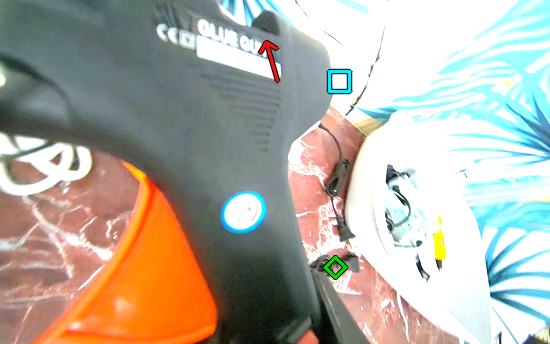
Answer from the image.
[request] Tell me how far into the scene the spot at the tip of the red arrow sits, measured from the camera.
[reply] 6 centimetres
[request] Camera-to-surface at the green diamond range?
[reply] 33 centimetres
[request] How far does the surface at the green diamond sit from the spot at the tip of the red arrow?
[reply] 35 centimetres
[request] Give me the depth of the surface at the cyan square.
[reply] 43 centimetres
